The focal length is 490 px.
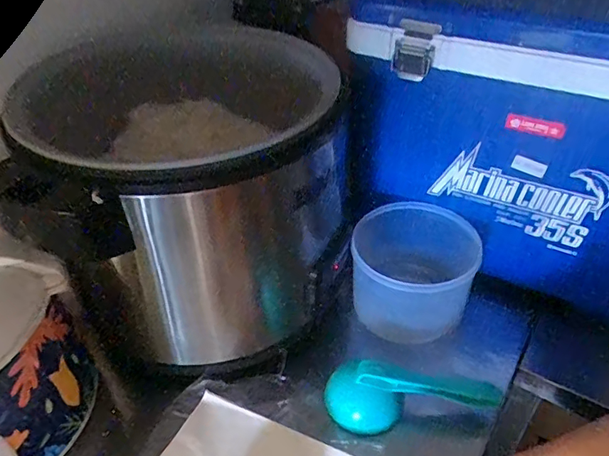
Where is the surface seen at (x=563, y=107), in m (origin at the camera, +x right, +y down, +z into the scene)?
(0.277, -0.129, 0.523)

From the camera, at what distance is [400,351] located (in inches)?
25.76

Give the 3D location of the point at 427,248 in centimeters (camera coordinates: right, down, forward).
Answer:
(18.0, 3.0, 71.2)

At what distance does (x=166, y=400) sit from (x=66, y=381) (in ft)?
0.389

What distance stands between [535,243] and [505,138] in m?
0.152

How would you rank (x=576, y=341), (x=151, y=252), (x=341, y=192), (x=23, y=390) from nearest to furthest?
(x=23, y=390)
(x=151, y=252)
(x=341, y=192)
(x=576, y=341)

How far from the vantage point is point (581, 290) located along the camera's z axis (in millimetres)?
645

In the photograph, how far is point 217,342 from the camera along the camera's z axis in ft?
2.031

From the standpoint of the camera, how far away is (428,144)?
638mm

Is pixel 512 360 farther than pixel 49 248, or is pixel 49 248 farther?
pixel 512 360

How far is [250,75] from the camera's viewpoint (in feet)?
2.292

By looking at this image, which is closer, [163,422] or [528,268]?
[163,422]

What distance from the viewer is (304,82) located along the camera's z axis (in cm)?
64.2

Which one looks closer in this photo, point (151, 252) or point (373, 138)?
point (151, 252)

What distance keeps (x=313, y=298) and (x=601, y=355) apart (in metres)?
0.407

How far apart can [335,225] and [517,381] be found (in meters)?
0.313

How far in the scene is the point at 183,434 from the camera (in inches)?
22.01

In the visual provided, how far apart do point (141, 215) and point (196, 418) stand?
24.9 centimetres

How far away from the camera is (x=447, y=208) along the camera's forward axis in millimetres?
668

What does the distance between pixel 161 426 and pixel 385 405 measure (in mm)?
265

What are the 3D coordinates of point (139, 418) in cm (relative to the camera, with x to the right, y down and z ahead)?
(-19.1, 22.1, 56.6)

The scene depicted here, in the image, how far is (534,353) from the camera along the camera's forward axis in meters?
0.688

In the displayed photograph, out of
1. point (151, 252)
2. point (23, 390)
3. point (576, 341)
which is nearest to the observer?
point (23, 390)
